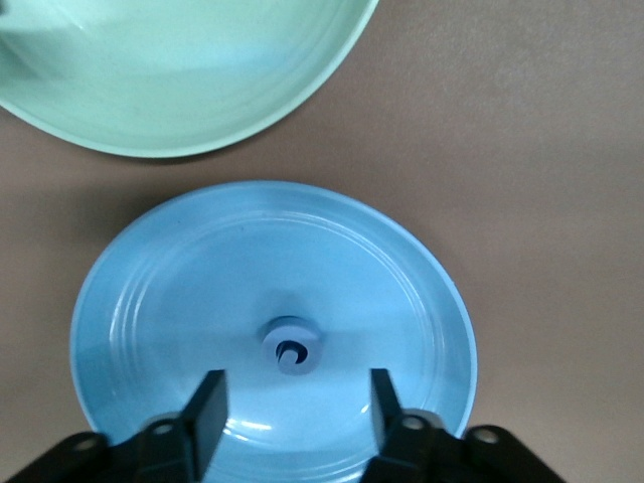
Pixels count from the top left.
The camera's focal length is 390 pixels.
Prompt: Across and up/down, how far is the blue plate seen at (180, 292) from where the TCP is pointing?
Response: To point right at the blue plate seen at (180, 292), I need to shift 60 mm to the left and 32 mm up.

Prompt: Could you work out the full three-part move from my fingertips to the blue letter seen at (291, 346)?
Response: The end effector reaches the blue letter seen at (291, 346) with its fingertips after moving 5 mm to the left, 4 mm up and 32 mm forward.

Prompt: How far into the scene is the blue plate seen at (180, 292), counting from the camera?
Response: The distance from the camera to the blue plate seen at (180, 292) comes out to 192 mm.

